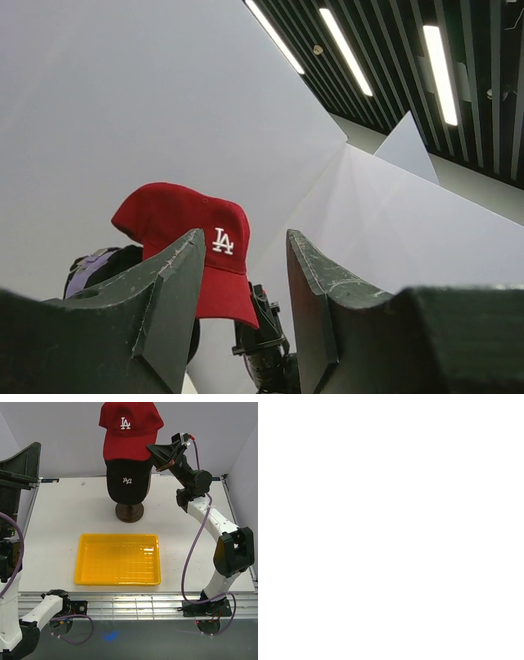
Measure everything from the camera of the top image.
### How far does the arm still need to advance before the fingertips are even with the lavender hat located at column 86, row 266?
13.8 centimetres.

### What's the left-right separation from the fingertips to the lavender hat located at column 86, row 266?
24.5 centimetres to the left.

